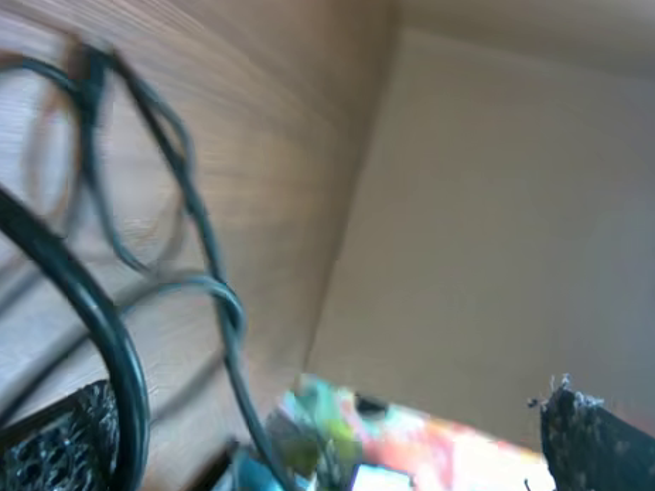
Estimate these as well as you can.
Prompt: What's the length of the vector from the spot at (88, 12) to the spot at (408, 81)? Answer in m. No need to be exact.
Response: roughly 0.79 meters

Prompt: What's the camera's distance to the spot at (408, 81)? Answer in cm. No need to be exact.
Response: That's 93 centimeters.

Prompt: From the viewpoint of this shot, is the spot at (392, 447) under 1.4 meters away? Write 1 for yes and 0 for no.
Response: 0

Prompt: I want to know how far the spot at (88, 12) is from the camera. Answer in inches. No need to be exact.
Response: 9 inches from the camera.

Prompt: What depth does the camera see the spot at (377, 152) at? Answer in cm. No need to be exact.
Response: Maybe 96 centimeters.

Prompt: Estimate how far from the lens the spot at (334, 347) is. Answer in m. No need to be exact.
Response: 1.03 meters, roughly.

